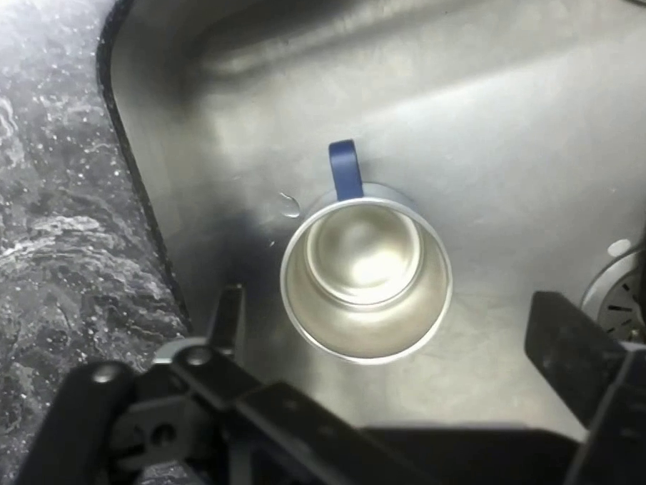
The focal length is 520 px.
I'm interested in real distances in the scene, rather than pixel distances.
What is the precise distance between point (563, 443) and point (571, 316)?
5.7 centimetres

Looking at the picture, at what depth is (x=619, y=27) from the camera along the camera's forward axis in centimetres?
32.3

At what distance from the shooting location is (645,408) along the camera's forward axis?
95 mm

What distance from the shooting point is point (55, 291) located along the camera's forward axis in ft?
0.794

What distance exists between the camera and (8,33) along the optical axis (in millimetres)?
219

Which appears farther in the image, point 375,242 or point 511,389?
point 511,389

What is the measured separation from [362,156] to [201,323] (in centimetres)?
16.0

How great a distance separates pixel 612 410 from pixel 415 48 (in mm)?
283

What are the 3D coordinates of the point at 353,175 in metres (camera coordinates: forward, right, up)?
(0.260, 0.015, 0.033)

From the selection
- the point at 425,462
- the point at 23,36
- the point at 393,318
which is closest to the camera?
the point at 425,462

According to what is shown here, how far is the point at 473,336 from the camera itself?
37.5cm

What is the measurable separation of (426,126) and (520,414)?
22.0 centimetres

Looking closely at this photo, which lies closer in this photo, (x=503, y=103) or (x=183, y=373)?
(x=183, y=373)

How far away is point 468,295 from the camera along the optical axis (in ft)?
1.207

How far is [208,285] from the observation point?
0.295 m

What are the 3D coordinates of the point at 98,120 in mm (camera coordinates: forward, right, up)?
(224, -98, 53)

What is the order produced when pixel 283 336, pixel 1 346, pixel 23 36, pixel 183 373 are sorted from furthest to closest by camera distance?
pixel 283 336 > pixel 1 346 > pixel 23 36 > pixel 183 373

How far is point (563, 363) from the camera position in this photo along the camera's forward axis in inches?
5.72

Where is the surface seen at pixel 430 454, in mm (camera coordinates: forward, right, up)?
(88, 18, -35)

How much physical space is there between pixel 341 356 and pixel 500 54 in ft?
0.694

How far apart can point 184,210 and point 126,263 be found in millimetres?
56

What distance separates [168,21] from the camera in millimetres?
262

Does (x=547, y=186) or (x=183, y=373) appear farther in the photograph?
(x=547, y=186)
